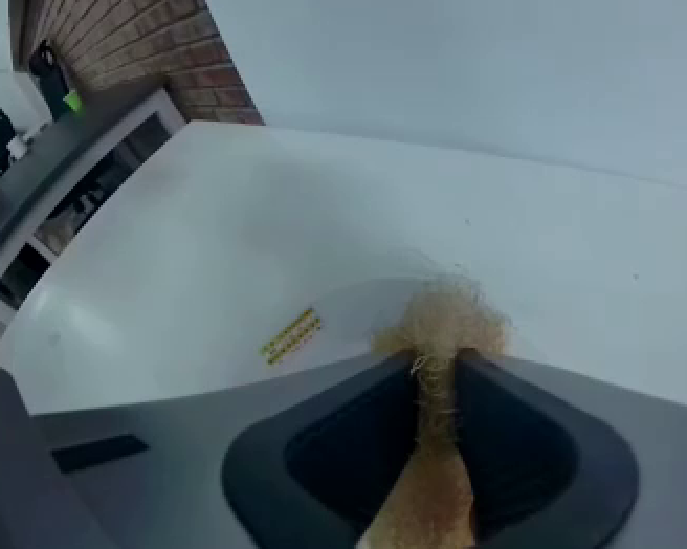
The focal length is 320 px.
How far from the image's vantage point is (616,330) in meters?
0.114

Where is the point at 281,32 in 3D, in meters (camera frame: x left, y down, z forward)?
(0.060, -0.183, 0.210)

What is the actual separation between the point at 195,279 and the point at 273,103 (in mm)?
185

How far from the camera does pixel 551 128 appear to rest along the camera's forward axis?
147mm

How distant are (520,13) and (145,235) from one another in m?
0.343

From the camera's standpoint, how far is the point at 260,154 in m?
0.296

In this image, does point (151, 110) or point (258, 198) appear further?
point (151, 110)

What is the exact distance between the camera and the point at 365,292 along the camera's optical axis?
0.178 metres

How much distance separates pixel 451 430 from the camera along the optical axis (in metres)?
0.109

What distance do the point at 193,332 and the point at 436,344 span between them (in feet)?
0.540

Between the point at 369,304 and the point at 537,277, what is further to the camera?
the point at 369,304

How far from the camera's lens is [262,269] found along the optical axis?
217 mm

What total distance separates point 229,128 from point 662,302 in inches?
16.74

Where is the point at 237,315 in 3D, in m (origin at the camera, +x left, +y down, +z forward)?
(0.065, 0.026, 0.205)

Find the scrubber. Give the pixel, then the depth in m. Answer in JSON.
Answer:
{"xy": [445, 330], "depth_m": 0.112}

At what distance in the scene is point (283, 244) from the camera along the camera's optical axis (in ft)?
0.726

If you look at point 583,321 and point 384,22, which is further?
point 384,22

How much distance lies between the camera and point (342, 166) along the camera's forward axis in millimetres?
243
